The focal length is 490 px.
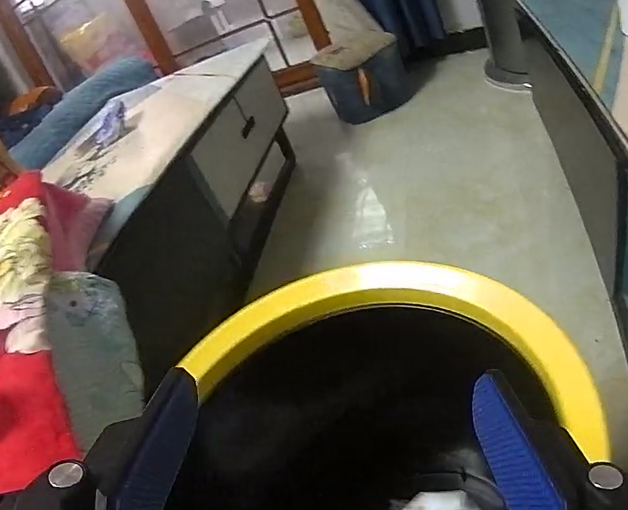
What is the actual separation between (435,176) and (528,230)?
34.5 cm

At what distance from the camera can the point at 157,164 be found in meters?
0.90

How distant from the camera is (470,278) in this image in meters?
0.27

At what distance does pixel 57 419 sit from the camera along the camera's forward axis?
25.0cm

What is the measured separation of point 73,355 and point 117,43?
7.994ft

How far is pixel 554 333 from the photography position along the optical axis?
8.76 inches

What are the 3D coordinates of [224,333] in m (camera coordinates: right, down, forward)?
(-0.061, 0.053, 0.327)

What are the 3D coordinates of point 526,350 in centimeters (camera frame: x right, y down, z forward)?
(11.2, 5.0, 23.6)

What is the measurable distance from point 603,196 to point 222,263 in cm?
80.1

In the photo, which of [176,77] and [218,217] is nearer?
[218,217]

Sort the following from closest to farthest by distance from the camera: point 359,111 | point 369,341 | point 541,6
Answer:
point 369,341, point 541,6, point 359,111

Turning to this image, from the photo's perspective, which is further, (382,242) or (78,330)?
(382,242)

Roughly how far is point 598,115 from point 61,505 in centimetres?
62.6

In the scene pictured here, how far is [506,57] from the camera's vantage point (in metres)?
1.44

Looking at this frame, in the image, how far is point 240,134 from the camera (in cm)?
123.6

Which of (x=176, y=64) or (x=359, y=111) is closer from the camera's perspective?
(x=359, y=111)

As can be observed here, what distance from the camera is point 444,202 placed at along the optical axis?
118.7 cm

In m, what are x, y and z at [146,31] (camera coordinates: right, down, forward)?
(-0.837, -1.104, 2.130)

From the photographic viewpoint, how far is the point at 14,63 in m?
2.25

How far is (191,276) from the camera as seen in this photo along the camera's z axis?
96.9 centimetres

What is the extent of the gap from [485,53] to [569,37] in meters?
1.20

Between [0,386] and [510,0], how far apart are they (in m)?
1.57

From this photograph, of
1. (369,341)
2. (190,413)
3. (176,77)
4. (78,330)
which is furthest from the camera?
(176,77)
